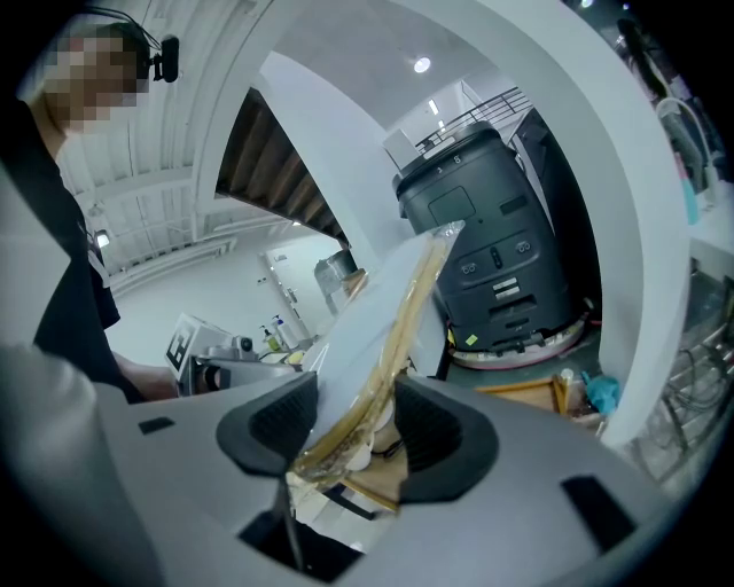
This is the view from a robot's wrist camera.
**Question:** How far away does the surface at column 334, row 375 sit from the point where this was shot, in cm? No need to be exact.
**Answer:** Estimated at 10 cm.

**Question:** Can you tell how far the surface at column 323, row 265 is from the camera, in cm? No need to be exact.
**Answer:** The surface at column 323, row 265 sits about 208 cm away.

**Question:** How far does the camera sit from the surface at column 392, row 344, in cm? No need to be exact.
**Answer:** Around 9 cm.

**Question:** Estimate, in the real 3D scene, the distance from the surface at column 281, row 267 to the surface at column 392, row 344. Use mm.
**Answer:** Just about 3729 mm.

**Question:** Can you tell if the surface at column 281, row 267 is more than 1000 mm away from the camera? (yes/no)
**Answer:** Yes.

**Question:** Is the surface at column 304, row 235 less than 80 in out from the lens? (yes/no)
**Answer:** No.

